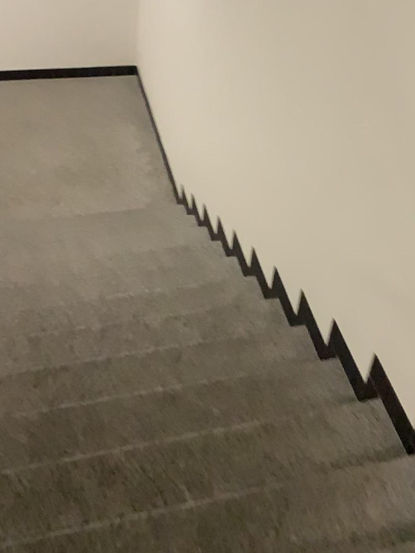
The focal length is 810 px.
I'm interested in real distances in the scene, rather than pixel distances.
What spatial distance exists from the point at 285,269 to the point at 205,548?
1.59 meters

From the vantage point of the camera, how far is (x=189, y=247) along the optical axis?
447 centimetres

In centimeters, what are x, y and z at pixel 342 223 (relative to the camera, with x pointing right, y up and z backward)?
(46, 18, -276)

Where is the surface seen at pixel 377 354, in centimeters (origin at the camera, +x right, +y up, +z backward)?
(54, -25, -260)

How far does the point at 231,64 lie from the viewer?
12.7ft

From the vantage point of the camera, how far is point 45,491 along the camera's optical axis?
2.31 m

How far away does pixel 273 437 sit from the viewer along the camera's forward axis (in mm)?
2499

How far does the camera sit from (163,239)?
180 inches

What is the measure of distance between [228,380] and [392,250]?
82 centimetres

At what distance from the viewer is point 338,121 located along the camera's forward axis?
8.78 feet

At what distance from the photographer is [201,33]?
441 cm

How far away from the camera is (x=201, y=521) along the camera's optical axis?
2.14 metres

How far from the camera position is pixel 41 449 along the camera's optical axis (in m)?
2.52

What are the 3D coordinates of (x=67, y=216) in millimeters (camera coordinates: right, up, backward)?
(-847, 367, -4988)

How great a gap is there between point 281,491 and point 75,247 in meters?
2.53

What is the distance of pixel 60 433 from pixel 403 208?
1251 millimetres
